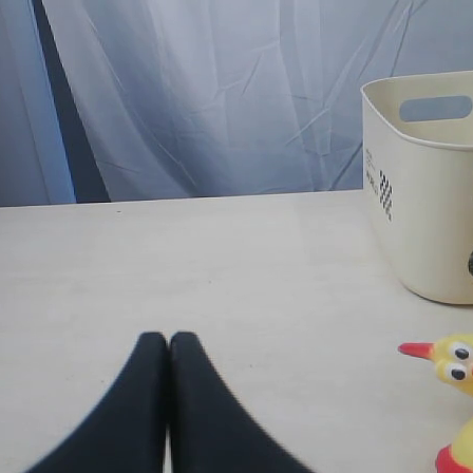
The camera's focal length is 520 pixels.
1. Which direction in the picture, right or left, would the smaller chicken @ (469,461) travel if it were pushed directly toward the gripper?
Left
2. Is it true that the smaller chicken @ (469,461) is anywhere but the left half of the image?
Yes
